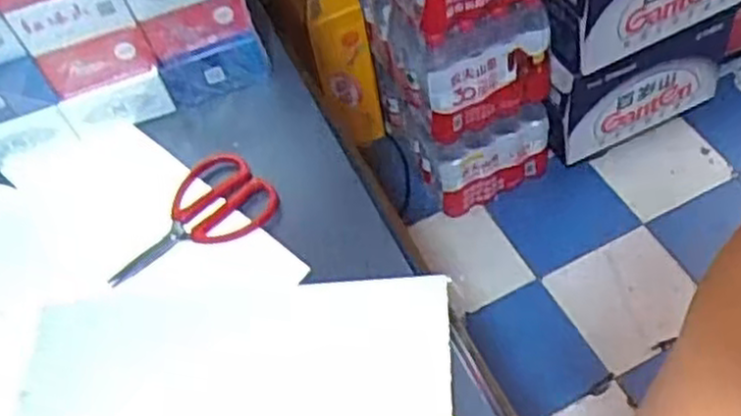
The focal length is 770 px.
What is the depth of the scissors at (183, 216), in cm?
65.2
